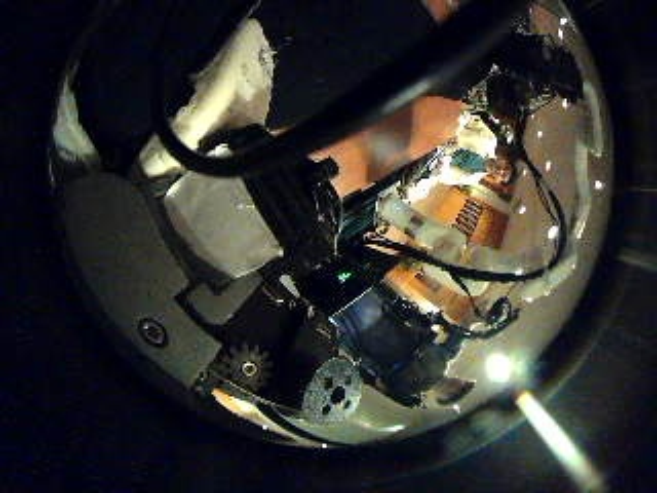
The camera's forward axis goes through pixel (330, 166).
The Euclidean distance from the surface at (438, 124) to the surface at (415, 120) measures 200 millimeters.
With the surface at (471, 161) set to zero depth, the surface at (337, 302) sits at -576 millimeters.
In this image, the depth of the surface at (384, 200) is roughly 525 millimeters.
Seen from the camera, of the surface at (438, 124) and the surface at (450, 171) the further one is the surface at (450, 171).
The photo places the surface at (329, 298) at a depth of 380 millimeters.
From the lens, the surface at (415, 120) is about 374 millimeters away.
